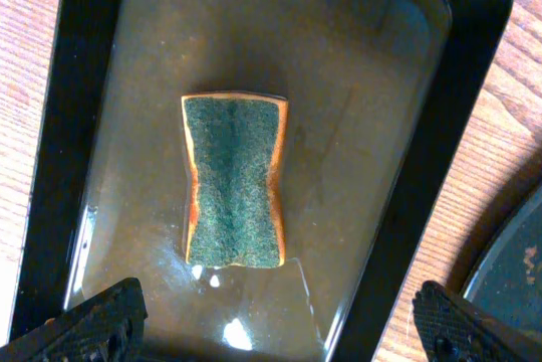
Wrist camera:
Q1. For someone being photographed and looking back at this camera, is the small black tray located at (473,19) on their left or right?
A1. left

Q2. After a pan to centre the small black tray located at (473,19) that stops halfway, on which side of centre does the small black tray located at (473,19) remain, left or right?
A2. right

